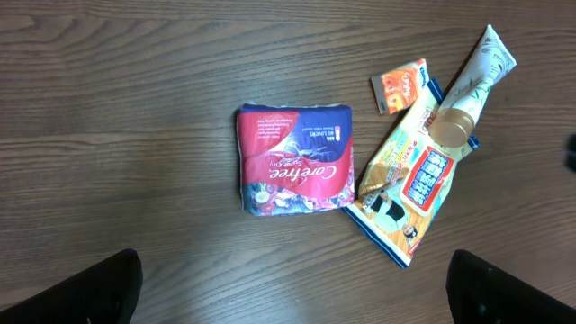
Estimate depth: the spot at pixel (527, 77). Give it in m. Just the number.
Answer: 0.470
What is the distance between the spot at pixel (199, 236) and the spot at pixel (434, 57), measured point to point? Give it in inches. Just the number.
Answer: 16.1
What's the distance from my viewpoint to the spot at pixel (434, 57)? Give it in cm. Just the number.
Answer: 42.3
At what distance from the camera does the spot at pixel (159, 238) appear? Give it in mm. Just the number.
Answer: 345
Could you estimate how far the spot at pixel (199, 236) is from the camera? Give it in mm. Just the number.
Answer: 357
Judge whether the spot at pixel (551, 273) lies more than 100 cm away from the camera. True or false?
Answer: false
